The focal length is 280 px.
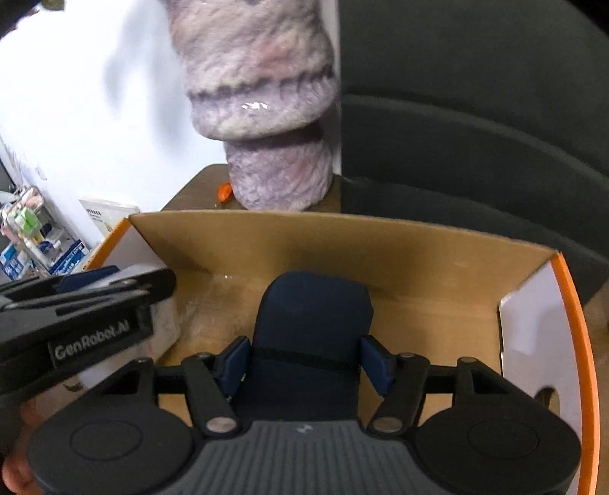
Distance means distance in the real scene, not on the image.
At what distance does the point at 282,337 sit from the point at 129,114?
1.630 ft

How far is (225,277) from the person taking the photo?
0.23 metres

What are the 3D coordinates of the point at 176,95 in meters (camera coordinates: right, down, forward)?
(-0.188, -0.260, 0.316)

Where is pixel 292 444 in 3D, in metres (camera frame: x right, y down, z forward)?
(-0.003, 0.035, 0.050)

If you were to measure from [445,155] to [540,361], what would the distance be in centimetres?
14.3

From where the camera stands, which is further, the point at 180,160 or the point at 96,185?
the point at 96,185

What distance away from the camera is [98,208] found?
71.8 centimetres

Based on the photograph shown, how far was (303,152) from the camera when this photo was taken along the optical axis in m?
0.23

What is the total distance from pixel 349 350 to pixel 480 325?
109 mm

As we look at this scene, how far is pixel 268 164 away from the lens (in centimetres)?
22.6

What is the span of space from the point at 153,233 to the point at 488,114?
0.26 meters

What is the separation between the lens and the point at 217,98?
168 millimetres

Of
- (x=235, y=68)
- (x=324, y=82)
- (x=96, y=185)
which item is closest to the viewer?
(x=235, y=68)

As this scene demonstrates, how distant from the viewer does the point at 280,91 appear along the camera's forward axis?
0.545 feet

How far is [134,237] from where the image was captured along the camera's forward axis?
20.5 cm

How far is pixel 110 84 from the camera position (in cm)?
32.3

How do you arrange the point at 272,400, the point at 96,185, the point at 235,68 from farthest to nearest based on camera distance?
the point at 96,185, the point at 235,68, the point at 272,400

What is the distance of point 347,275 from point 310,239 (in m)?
0.04

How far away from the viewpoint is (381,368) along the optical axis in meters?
0.10

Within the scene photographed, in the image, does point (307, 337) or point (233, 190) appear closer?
point (307, 337)

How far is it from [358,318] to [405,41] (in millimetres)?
166

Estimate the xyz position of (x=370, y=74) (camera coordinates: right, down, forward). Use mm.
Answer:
(38, -119, 134)

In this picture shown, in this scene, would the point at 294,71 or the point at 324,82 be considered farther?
the point at 324,82
